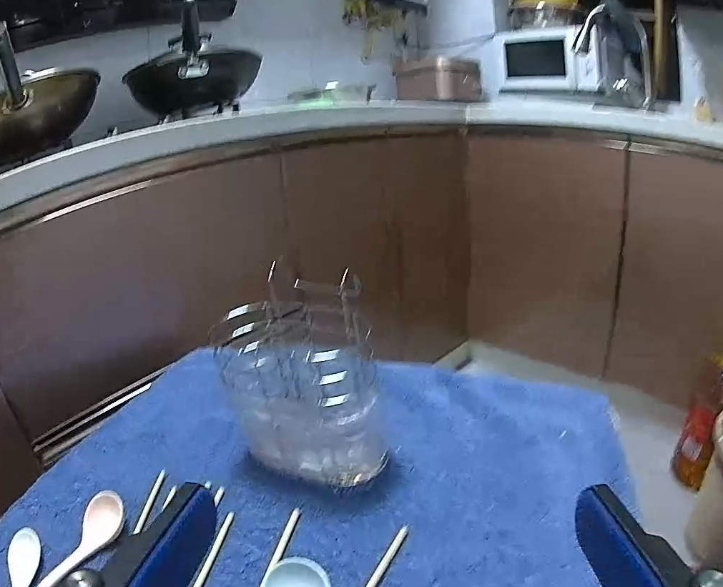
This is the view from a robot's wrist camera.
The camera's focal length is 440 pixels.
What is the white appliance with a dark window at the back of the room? A microwave
Would you say the point at [624, 499] lies more than 14 centimetres from where the camera is? Answer yes or no. yes
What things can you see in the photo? Wire basket, blue cloth, spoons, chopsticks, pans, microwave, cabinets, a faucet
Which of the blue towel at [474, 510] or the grey counter at [330, 124] is the shorter distance from the camera? the blue towel
Is it the point at [377, 505] or the oil bottle at [706, 417] that's farther from the camera? the oil bottle at [706, 417]
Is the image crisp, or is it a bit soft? A bit soft and grainy
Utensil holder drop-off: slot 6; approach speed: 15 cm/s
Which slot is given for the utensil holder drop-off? Slot 6
